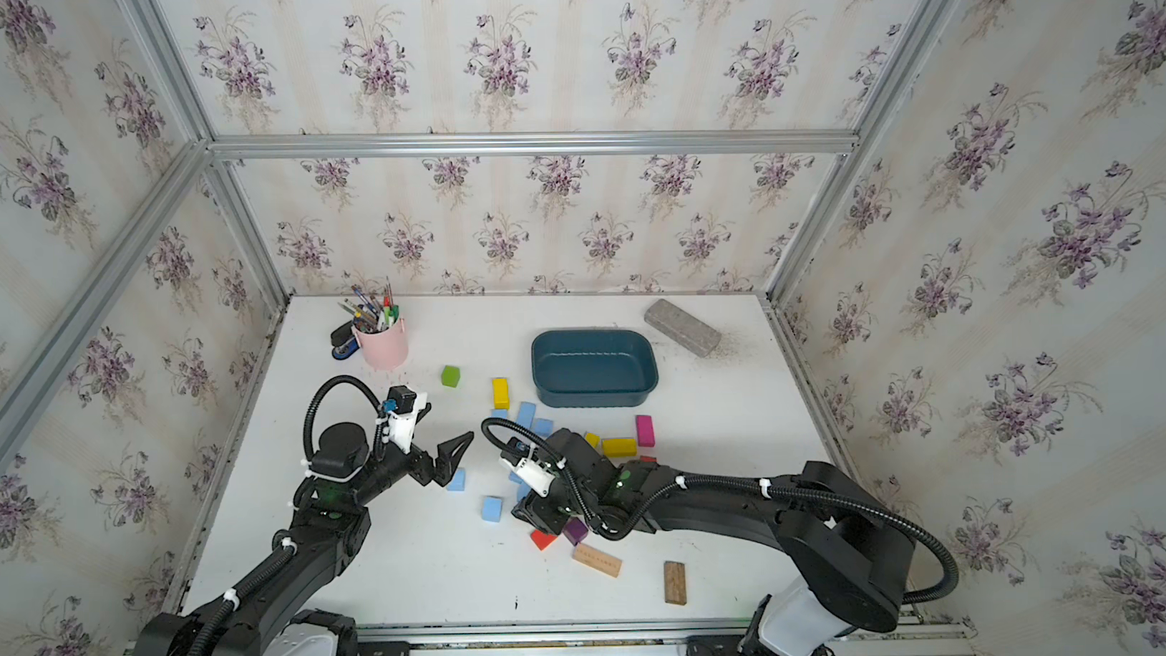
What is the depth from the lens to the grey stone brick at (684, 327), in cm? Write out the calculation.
Edges: (650, 307), (717, 347)
Physical size ~ 16.5 cm
Apparent size = sqrt((717 - 650)**2 + (347 - 307)**2) = 78 px
Focal length ~ 520 px
Depth = focal length * physical size / apparent size = 520 * 16.5 / 78 = 110.0 cm
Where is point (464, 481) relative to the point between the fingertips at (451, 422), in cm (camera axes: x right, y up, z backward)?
1.0, -12.1, -10.6
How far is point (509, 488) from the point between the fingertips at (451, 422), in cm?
19.0
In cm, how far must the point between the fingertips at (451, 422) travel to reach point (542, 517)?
19.9
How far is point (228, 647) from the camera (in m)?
0.415
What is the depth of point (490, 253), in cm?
118.7
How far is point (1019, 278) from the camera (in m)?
0.705
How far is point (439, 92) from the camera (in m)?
0.921
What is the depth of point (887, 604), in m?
0.437
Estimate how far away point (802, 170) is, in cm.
103.7
